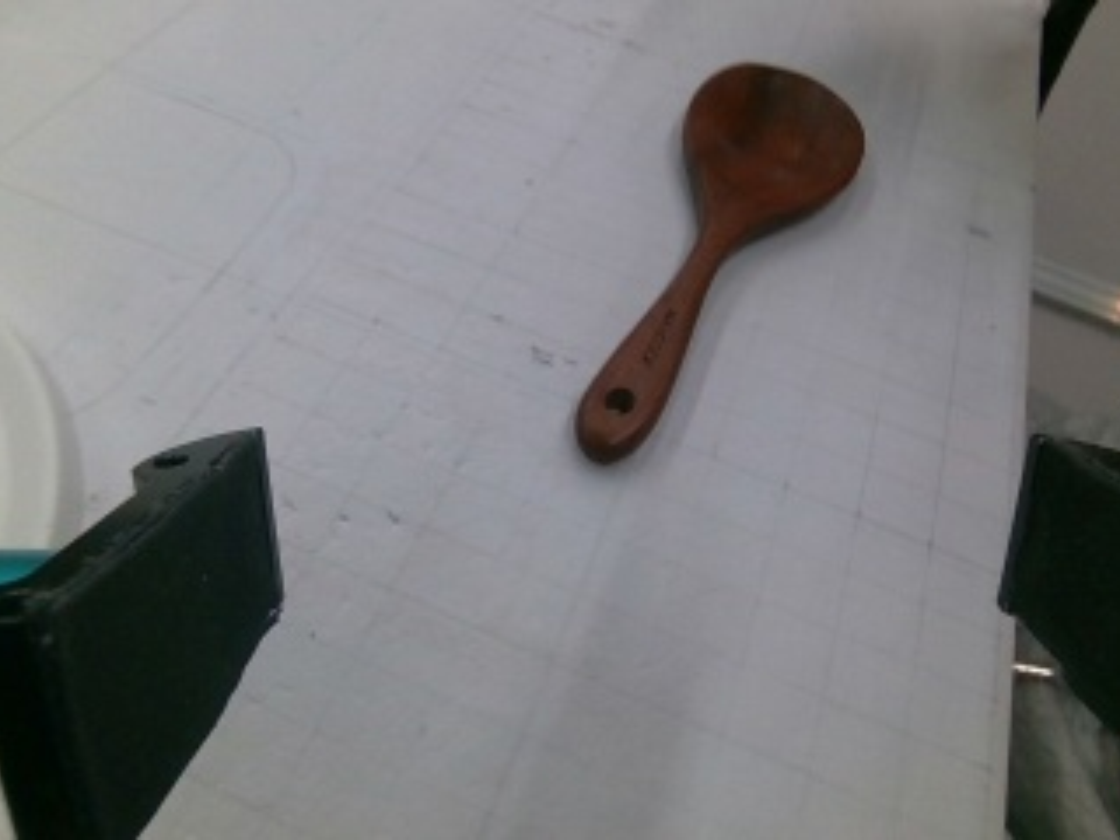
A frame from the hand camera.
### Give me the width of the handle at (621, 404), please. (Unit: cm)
1.9

